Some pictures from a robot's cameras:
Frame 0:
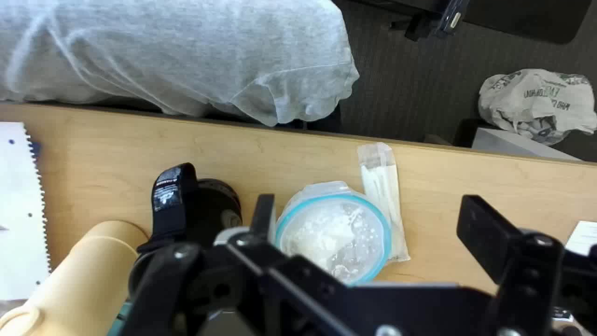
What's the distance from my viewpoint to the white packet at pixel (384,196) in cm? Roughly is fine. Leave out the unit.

52

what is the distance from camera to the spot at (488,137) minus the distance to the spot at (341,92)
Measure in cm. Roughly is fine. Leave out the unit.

84

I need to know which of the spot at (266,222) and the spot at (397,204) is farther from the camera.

spot at (397,204)

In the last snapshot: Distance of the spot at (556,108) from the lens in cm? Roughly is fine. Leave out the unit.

119

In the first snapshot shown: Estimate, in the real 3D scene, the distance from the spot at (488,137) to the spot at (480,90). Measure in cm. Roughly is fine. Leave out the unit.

22

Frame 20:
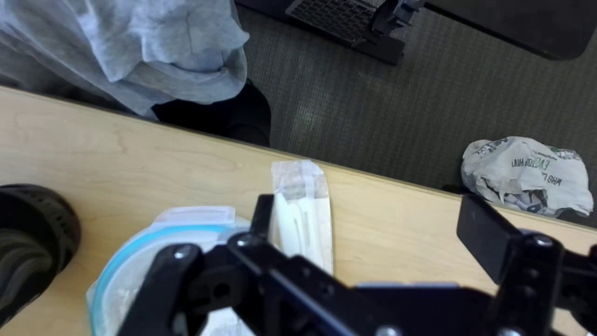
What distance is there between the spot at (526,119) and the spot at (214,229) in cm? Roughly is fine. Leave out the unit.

125

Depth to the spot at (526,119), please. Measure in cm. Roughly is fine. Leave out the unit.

117

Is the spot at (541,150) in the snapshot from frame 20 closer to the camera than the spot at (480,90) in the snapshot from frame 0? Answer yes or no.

Yes.

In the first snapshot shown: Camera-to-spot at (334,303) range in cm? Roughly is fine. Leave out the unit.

8

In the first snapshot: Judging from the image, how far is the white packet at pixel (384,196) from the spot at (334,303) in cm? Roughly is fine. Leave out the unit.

45

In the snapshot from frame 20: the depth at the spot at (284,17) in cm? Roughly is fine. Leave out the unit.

97

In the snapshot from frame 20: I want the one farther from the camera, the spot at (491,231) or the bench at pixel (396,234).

bench at pixel (396,234)

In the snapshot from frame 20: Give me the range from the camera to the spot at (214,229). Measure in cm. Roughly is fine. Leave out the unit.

26

